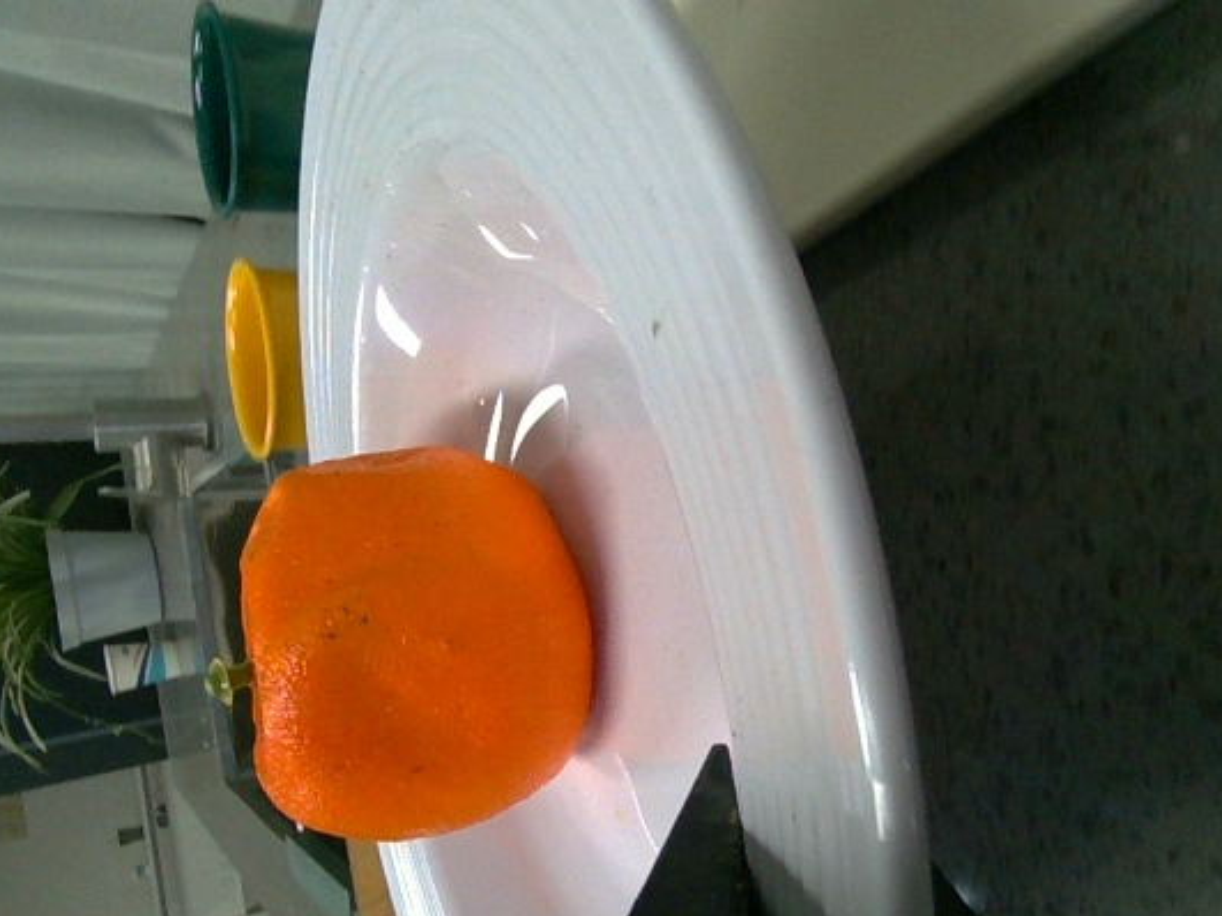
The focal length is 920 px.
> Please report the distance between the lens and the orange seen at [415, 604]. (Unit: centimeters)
Estimated at 15.2 cm.
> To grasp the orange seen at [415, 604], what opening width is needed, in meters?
I'd estimate 0.058 m.
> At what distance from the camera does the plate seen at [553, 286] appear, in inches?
It's about 6.1 in away.
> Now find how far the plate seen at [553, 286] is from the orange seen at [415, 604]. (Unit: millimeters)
Roughly 58 mm in a straight line.
